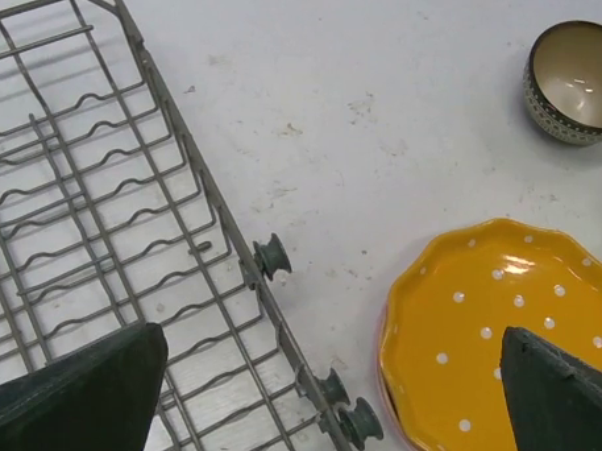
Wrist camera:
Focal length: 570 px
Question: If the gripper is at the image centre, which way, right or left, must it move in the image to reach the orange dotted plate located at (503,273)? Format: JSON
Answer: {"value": "right"}

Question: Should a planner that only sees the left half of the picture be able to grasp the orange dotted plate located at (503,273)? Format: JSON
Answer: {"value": "no"}

